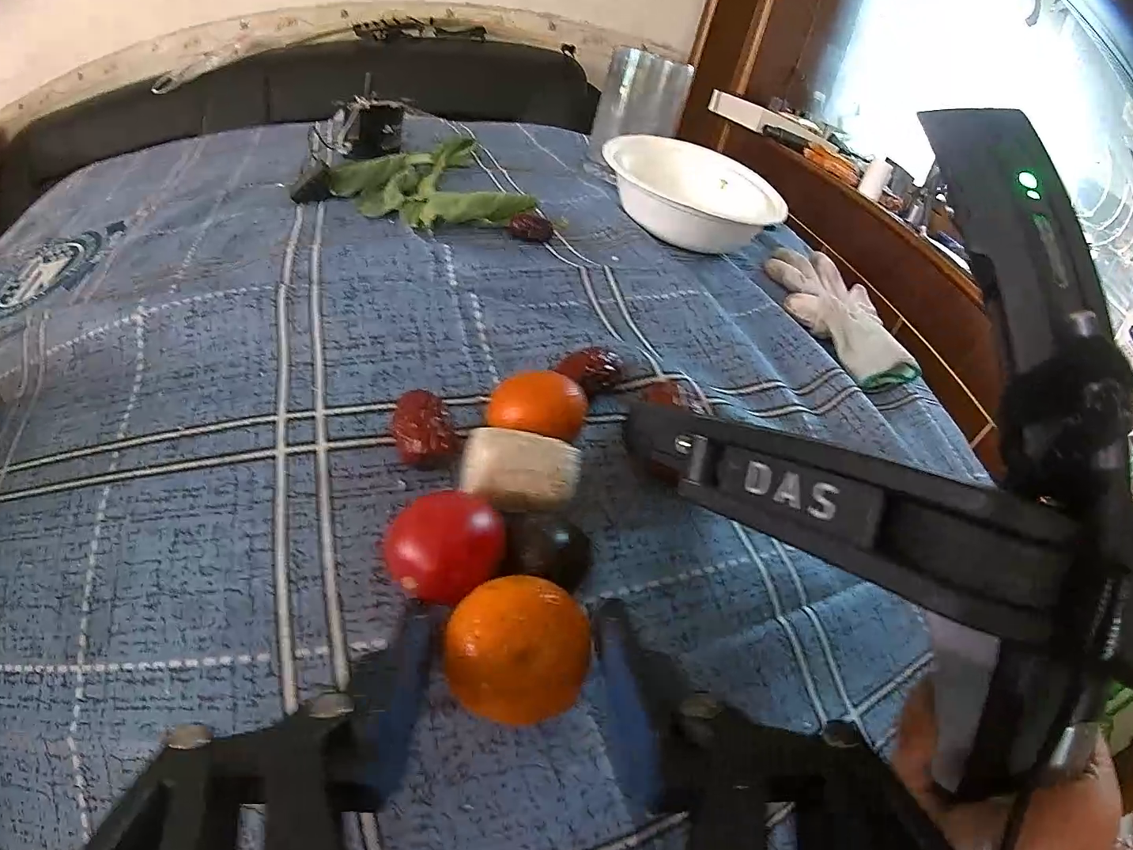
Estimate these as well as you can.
Q: Tell me the width of the wrinkled dark red date at column 423, row 432 in the real world. Use a full sentence.
A: For the wrinkled dark red date at column 423, row 432, the width is 2.0 centimetres.
Q: Find the real distance, not the image one, between the white bowl at column 726, row 199 and the white glove at column 836, row 314. Use a full sentence.
A: In the real scene, the white bowl at column 726, row 199 and the white glove at column 836, row 314 are separated by 15.2 centimetres, point to point.
Q: Need the closer of the wrinkled dark red date at column 423, row 432 and the white bowl at column 726, row 199 to the camera. Use a full sentence.
A: Depth-wise, of the wrinkled dark red date at column 423, row 432 and the white bowl at column 726, row 199, the nearer is the wrinkled dark red date.
